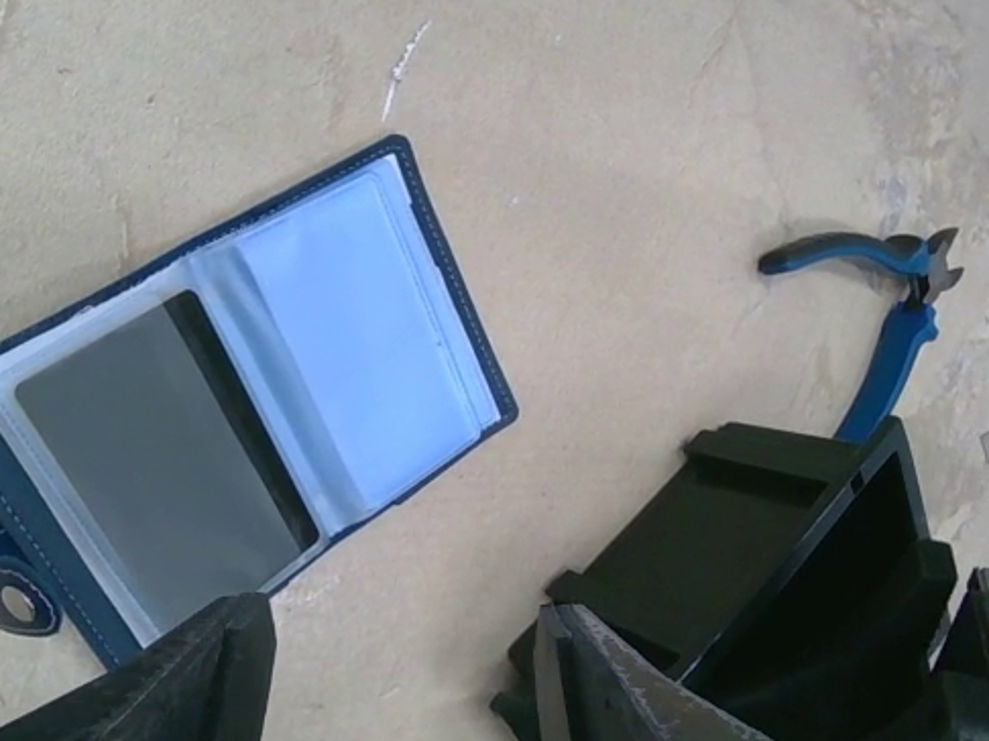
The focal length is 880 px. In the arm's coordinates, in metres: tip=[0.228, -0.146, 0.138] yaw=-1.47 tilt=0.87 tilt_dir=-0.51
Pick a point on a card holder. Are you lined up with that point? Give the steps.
Card holder: at (228, 408)
Where the gripper would land if it went straight down: (184, 499)
Offset right in the picture ≈ 0.015 m
Offset up in the picture ≈ 0.025 m
Picture right, in the arm's axes = (cos(yaw), sin(yaw)) = (cos(-1.47), sin(-1.47)) = (0.101, -0.995)
Picture up, in the arm's axes = (-sin(yaw), cos(yaw)) = (0.995, 0.101)
Move = offset right × picture right + offset up × picture up = 0.015 × (0.101, -0.995) + 0.025 × (0.995, 0.101) = (0.026, -0.012) m
New position = tip + move = (0.228, -0.146) + (0.026, -0.012) = (0.254, -0.158) m
Length of the move = √(0.026² + (-0.012)²) = 0.029 m
Lined up (within 0.02 m)? 0.029 ≥ 0.02, so no
